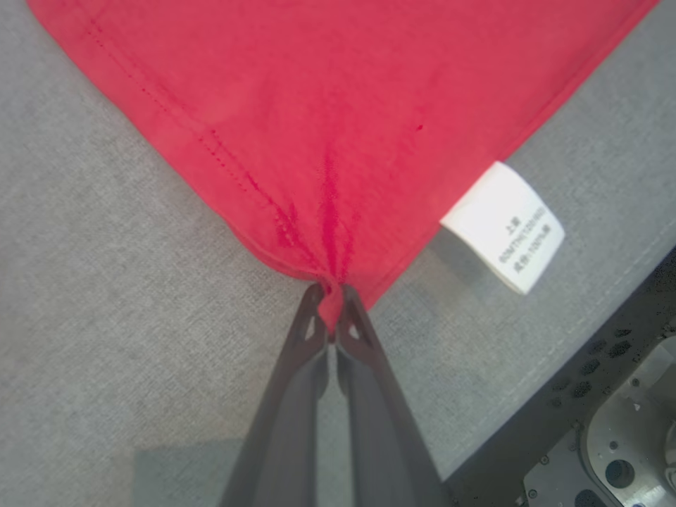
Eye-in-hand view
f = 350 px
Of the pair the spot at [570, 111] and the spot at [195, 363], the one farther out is the spot at [570, 111].
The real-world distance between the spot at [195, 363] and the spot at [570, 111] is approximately 6.9 in.
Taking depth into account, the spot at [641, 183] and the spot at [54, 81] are 9.5 in apart.
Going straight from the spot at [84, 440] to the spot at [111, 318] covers 1.7 in.
